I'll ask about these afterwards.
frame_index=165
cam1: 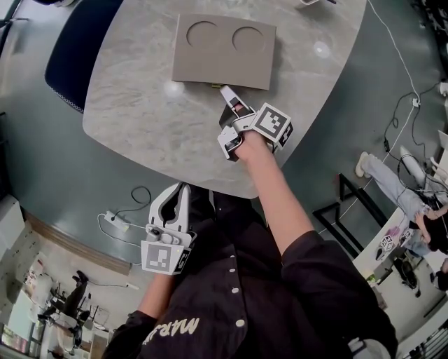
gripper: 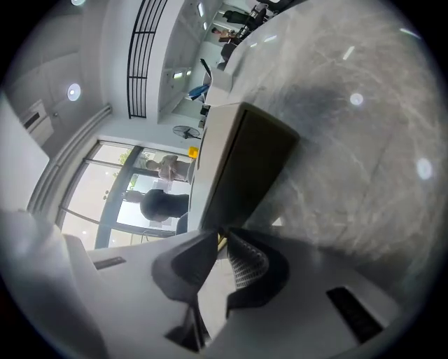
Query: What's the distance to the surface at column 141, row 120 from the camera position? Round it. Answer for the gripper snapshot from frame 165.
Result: ~3.2 meters
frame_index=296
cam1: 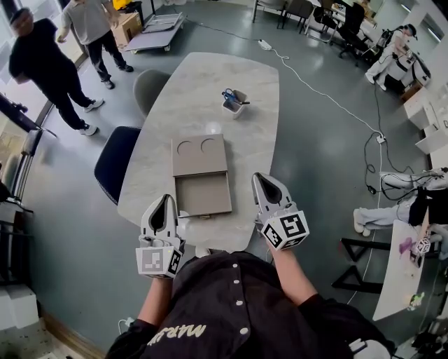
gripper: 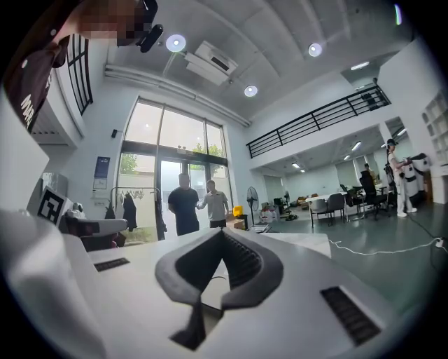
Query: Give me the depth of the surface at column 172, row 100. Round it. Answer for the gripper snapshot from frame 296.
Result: ~2.9 meters
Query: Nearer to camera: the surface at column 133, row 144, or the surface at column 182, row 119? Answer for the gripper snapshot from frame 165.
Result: the surface at column 133, row 144
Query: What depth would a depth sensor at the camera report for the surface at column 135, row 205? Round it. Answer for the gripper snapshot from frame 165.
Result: ~2.1 meters
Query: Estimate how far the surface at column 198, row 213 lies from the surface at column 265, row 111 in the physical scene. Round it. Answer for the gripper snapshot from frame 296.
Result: ~5.0 meters
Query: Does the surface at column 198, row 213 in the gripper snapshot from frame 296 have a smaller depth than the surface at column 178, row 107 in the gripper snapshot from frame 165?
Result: yes
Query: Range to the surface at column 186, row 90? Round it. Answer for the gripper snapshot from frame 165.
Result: ~5.0 meters
